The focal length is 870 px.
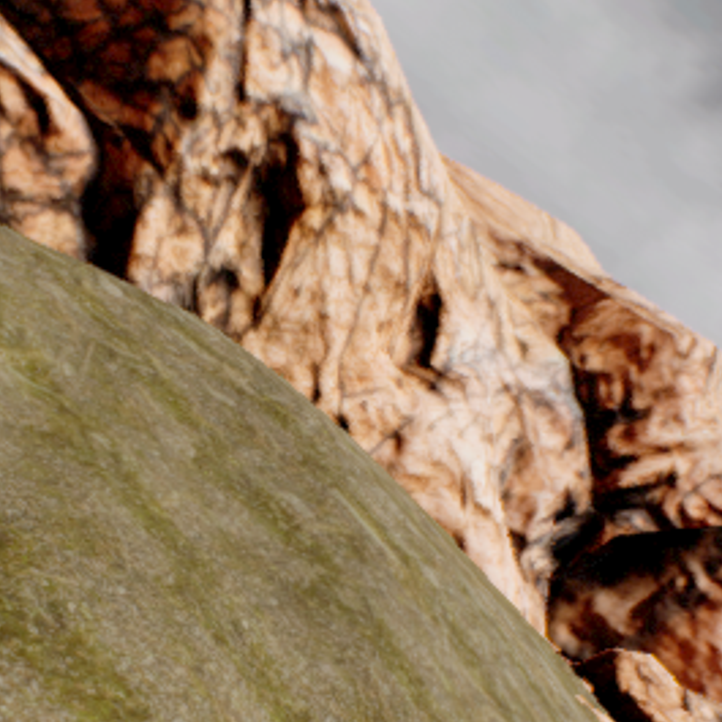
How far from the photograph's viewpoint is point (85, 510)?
9.51 m

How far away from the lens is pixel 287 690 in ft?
31.0

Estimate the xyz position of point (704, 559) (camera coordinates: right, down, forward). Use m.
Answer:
(14.93, 8.96, 39.52)

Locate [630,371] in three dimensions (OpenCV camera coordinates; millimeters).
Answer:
(10737, 799, 37874)

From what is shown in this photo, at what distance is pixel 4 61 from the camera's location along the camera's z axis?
20.3 metres

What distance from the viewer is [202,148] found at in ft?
73.4

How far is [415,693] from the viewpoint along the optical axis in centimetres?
1146

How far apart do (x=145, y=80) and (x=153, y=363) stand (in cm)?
845

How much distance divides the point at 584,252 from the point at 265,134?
32020mm

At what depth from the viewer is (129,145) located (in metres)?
21.1

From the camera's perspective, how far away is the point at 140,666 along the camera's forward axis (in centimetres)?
732

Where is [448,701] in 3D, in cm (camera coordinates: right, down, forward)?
(129, 496, 1226)

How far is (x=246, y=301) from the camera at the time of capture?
79.9ft

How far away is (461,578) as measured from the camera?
18235 millimetres

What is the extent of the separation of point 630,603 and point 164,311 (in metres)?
26.8

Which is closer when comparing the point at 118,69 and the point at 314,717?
the point at 314,717

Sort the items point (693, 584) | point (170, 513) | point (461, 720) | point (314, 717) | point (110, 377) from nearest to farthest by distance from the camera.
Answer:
point (314, 717) → point (170, 513) → point (461, 720) → point (110, 377) → point (693, 584)

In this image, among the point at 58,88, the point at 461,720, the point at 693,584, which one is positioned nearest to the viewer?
the point at 461,720

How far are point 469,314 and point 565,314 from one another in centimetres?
806

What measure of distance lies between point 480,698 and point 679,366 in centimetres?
2758

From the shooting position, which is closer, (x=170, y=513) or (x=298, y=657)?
(x=298, y=657)

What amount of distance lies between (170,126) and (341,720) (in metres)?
16.0

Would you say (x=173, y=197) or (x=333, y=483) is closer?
(x=333, y=483)
